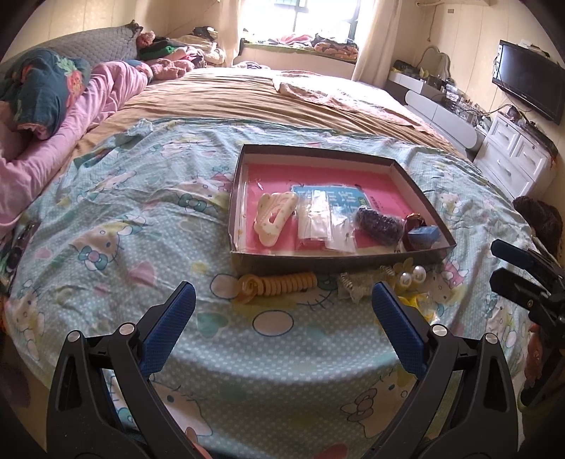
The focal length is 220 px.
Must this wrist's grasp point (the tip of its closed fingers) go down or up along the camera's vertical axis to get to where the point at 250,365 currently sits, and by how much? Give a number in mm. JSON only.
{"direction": "down", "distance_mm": 78}

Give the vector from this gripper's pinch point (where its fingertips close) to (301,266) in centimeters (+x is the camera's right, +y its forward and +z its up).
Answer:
(2.0, 8.1, -0.6)

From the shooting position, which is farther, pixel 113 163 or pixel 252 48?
pixel 252 48

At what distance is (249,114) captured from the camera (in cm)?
57.0

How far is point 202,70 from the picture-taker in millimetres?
1284

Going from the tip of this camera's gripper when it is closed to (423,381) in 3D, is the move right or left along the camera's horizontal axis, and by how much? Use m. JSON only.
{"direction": "right", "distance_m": 0.042}

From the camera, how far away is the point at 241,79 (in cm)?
100.6

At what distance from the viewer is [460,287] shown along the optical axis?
21.8 centimetres

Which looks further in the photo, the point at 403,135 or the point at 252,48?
the point at 252,48

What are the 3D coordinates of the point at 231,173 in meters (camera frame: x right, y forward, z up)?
(-0.083, 0.342, 0.085)

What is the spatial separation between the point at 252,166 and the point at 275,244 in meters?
0.171

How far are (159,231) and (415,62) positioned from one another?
3.338 meters

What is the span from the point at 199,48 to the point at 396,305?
2473mm

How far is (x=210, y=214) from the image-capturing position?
27.3 cm

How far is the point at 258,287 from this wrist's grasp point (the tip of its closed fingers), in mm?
69

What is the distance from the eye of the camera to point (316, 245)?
0.825ft

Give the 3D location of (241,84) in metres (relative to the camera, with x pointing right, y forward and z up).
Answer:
(-0.198, 0.897, 0.692)

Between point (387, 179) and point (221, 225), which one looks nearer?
point (221, 225)

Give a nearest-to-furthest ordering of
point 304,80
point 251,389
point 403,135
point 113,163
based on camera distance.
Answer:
point 251,389
point 113,163
point 403,135
point 304,80

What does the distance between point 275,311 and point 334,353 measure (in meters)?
0.069

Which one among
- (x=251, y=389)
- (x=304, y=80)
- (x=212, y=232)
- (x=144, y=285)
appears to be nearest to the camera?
(x=251, y=389)

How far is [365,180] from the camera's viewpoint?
1.242 feet

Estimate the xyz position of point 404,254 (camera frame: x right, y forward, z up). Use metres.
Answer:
(0.139, 0.217, -0.032)

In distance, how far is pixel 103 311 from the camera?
0.157 meters

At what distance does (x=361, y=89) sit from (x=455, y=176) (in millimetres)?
1040

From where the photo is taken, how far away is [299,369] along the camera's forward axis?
14.7 centimetres

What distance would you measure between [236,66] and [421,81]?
2.176 metres
